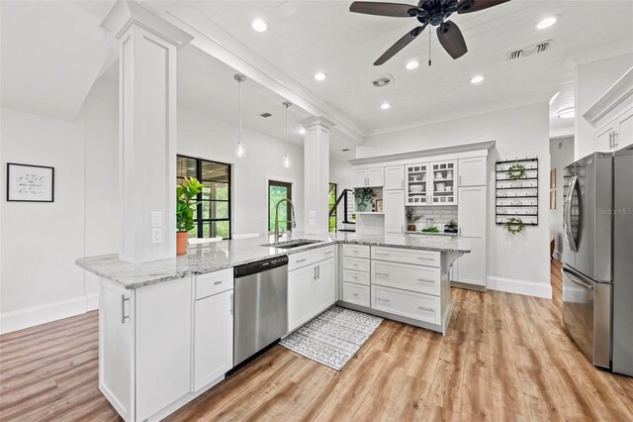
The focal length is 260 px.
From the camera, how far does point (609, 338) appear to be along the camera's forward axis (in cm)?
211

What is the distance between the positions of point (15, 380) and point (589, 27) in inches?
232

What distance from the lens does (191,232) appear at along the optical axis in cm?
475

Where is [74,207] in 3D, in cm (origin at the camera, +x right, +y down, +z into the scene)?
(-307, -4, 328)

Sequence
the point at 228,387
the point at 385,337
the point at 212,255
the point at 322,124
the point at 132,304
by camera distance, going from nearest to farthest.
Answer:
the point at 132,304
the point at 228,387
the point at 212,255
the point at 385,337
the point at 322,124

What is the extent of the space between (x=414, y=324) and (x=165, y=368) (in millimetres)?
2474

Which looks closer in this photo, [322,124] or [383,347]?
[383,347]

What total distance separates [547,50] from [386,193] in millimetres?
2940

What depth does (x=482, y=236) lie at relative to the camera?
419cm

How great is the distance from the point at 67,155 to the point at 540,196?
6691 mm

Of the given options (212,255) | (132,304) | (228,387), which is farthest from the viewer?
(212,255)

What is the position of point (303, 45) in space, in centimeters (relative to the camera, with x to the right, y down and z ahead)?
(-14, -174, 272)

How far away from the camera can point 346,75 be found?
3367 mm

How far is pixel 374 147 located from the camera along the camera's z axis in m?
5.68

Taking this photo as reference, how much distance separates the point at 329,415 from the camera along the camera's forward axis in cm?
169

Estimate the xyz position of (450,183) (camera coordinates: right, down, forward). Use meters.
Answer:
(2.34, -0.48, 4.53)

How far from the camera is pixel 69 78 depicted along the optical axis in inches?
101

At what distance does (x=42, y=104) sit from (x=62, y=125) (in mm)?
370

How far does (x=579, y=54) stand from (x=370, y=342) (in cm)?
395

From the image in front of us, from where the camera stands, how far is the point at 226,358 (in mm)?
1977

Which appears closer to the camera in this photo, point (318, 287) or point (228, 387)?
point (228, 387)

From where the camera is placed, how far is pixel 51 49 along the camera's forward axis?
221 cm

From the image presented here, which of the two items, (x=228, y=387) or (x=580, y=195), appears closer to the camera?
(x=228, y=387)
